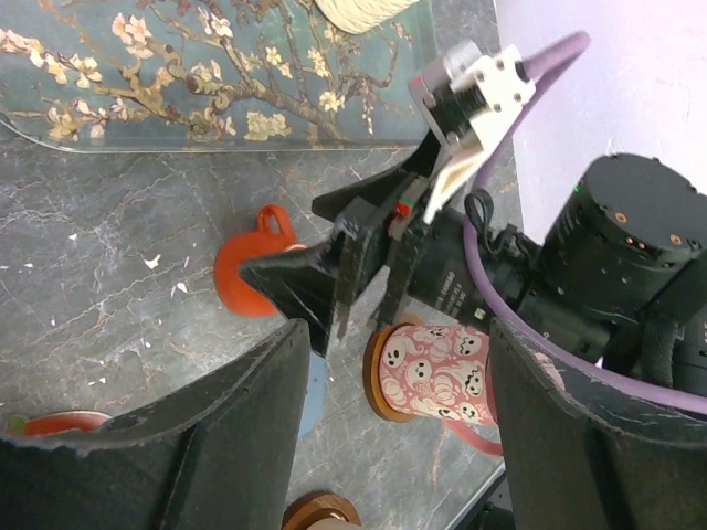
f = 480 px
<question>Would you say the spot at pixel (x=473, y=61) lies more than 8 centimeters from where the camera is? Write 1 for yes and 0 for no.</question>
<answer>1</answer>
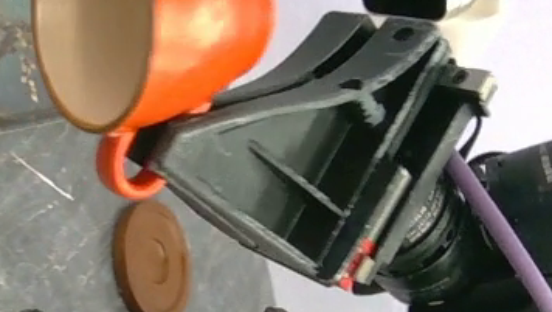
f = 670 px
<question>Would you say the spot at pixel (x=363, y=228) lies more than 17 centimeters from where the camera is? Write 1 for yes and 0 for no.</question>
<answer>1</answer>
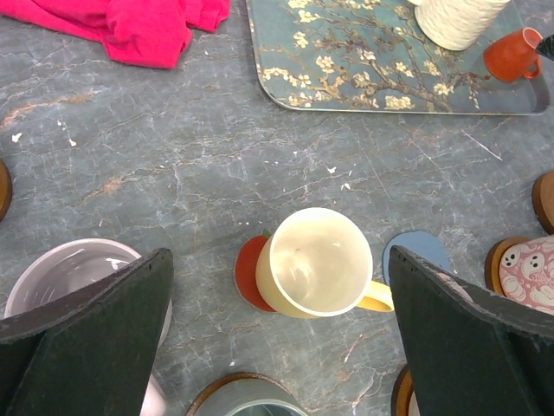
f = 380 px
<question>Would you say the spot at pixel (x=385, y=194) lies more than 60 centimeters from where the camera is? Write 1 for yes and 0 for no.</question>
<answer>0</answer>
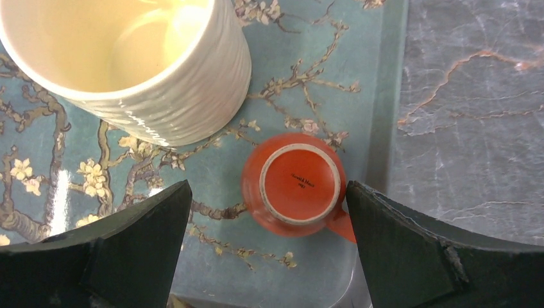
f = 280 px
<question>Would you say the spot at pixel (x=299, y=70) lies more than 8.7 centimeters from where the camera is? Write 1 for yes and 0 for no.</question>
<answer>1</answer>
